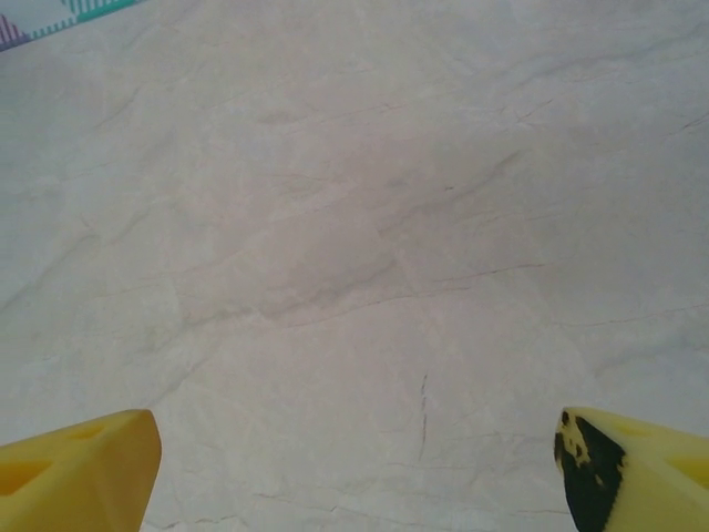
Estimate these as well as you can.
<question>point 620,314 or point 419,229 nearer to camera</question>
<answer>point 620,314</answer>
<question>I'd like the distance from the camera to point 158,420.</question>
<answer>approximately 11.2 inches</answer>
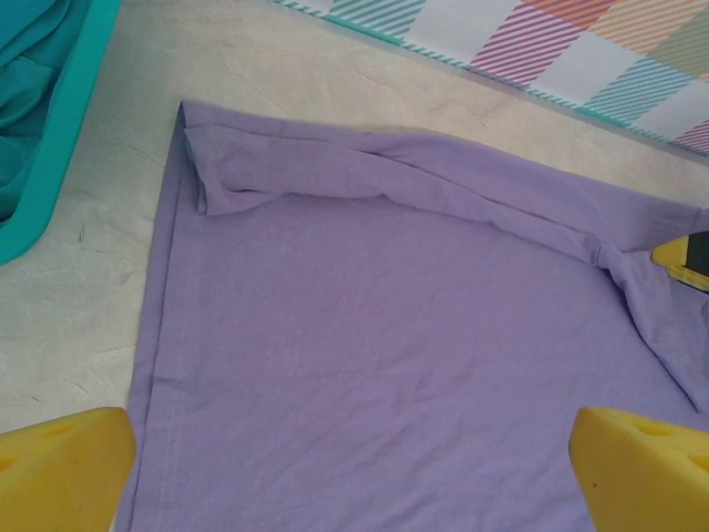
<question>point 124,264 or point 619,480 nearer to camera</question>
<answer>point 619,480</answer>
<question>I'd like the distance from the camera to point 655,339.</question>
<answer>approximately 18.3 inches</answer>
